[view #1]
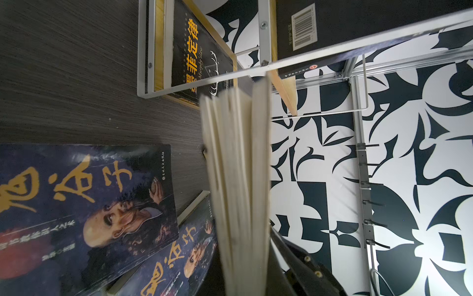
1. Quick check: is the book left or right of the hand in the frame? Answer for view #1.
Left.
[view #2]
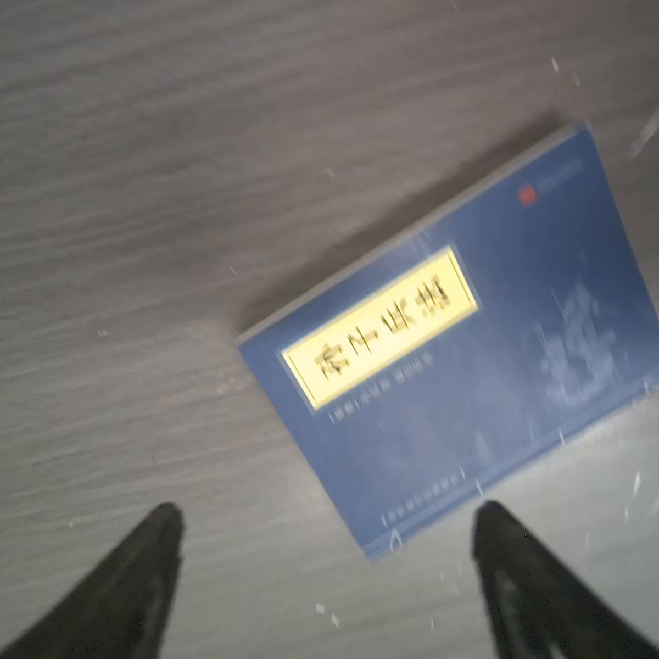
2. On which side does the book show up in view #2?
Right.
